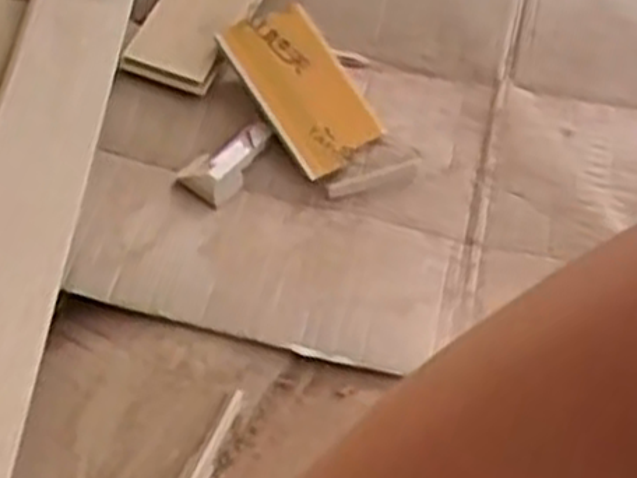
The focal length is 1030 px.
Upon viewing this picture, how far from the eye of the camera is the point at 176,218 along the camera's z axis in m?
0.62

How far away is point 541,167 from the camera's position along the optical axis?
664mm

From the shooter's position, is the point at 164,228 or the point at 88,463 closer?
the point at 88,463

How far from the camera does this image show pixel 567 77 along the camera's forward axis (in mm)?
705

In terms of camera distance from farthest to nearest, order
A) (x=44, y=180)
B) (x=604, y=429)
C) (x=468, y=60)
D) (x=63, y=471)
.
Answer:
(x=468, y=60)
(x=44, y=180)
(x=63, y=471)
(x=604, y=429)

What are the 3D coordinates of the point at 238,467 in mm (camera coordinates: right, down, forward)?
(-43, 123, 556)

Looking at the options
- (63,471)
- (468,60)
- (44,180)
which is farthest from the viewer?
(468,60)

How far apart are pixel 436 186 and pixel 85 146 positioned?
0.22 meters

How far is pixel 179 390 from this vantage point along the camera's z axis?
22.39 inches

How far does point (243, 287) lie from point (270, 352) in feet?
0.14

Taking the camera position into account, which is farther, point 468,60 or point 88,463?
point 468,60

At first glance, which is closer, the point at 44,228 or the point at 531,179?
the point at 44,228

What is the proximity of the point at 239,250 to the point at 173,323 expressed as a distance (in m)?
0.06

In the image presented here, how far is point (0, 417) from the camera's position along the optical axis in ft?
1.68

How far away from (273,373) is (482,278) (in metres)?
0.14

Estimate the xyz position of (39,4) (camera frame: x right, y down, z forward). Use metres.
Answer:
(-0.182, -0.153, 0.669)

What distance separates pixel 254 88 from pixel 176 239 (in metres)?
0.11

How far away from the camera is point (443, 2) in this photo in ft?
2.42

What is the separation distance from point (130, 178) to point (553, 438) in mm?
424

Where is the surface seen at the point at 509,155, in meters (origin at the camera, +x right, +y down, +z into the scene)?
(0.124, -0.054, 0.671)

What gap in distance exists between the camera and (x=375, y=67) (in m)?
0.71

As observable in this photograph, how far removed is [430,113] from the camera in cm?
68.3

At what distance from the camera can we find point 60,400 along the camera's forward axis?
1.837 ft
